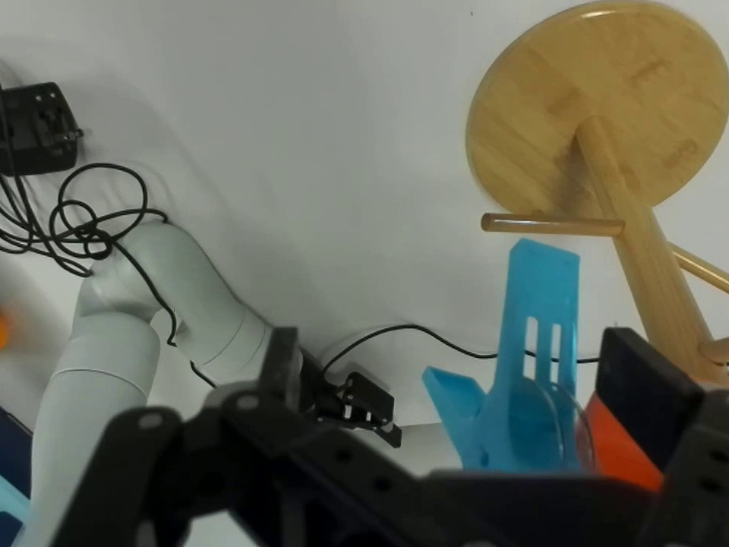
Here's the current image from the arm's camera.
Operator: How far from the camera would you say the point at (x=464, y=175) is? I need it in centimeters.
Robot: I'd estimate 44.1cm.
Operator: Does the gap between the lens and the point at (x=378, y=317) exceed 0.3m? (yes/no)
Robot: Yes
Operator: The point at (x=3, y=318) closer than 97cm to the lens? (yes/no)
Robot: Yes
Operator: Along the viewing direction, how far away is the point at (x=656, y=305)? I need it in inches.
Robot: That's 10.3in.
